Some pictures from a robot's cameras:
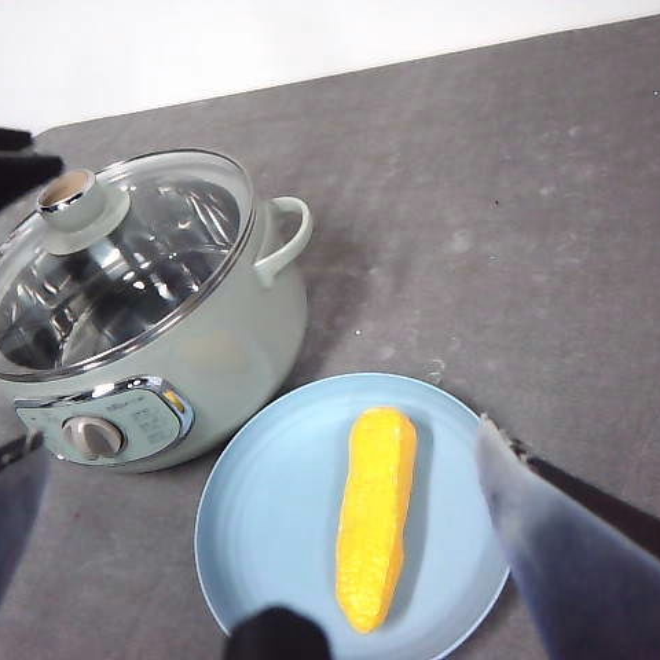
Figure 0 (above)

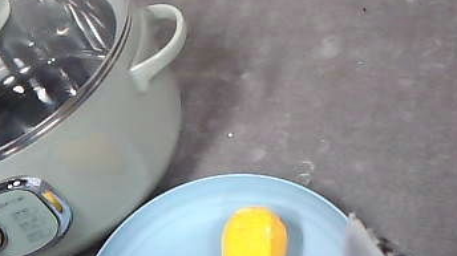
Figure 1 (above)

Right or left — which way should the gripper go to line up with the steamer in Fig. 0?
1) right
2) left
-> 2) left
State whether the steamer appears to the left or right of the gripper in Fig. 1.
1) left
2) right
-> 1) left
